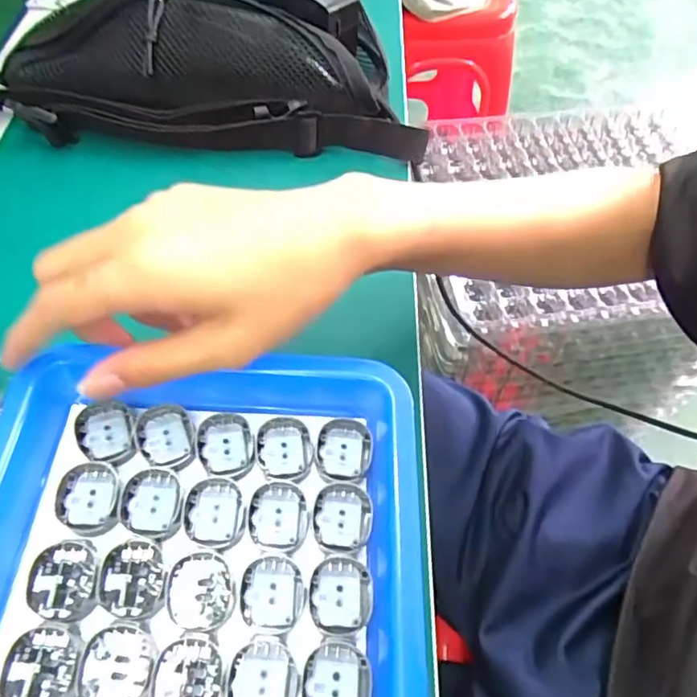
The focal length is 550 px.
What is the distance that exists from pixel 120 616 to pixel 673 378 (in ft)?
2.18

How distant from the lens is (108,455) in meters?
0.24

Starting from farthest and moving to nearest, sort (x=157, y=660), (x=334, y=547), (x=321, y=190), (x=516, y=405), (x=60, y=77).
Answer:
(x=516, y=405), (x=60, y=77), (x=321, y=190), (x=334, y=547), (x=157, y=660)

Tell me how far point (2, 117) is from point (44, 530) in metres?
0.31

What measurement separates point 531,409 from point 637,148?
0.33m

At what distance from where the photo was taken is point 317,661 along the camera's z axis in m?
0.20

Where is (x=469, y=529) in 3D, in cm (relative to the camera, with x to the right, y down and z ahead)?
(8.2, 12.3, 37.8)

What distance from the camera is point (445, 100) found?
1429mm

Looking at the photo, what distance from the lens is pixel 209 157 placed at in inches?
15.70

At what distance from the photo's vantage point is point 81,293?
0.21m

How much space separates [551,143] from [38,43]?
0.53m

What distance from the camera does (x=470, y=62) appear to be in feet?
3.40

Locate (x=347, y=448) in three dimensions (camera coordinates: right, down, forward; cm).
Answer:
(-0.1, 4.5, 25.0)

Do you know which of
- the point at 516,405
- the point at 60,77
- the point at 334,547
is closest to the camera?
the point at 334,547

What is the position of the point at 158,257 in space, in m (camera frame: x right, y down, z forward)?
(-0.072, -0.035, 0.208)

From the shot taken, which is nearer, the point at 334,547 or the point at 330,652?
the point at 330,652

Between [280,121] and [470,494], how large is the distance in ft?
0.94

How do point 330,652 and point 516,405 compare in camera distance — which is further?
point 516,405

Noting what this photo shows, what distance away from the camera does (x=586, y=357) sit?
1.885 ft

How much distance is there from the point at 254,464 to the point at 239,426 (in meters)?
0.02

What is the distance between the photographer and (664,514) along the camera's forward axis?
366 millimetres

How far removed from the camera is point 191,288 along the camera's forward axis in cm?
21.1

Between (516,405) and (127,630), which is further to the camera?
(516,405)
